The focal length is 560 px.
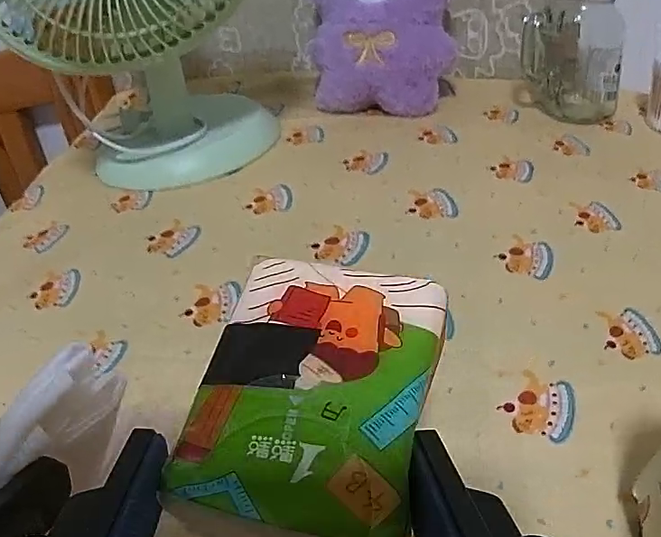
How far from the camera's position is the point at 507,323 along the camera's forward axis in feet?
0.928

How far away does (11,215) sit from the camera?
424 millimetres

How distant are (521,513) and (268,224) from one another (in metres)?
0.248

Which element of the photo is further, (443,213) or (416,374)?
(443,213)

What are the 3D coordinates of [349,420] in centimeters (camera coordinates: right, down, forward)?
(0.4, 3.0, 10.9)

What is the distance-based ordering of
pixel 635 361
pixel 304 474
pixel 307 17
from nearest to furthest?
pixel 304 474 < pixel 635 361 < pixel 307 17

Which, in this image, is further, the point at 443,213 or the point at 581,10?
the point at 581,10

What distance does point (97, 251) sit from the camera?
14.42 inches

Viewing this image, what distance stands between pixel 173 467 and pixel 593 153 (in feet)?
1.422

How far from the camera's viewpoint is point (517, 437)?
226 mm

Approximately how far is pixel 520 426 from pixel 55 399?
19.0cm

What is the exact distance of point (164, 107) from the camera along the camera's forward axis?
1.499ft

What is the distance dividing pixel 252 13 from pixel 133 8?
279 mm

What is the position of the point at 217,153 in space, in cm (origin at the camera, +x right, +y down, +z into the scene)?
(-9.2, -9.5, 44.6)

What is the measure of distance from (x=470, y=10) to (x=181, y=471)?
22.37 inches

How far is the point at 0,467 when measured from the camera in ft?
0.369

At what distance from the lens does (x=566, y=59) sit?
1.478ft

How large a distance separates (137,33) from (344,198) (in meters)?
0.184

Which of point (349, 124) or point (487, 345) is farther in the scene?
point (349, 124)

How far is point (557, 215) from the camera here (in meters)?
0.358

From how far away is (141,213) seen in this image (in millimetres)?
405

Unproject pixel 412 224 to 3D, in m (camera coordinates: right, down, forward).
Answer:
(0.053, -0.029, 0.361)

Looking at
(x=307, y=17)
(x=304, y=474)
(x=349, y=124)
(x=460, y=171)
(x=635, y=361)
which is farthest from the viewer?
(x=307, y=17)
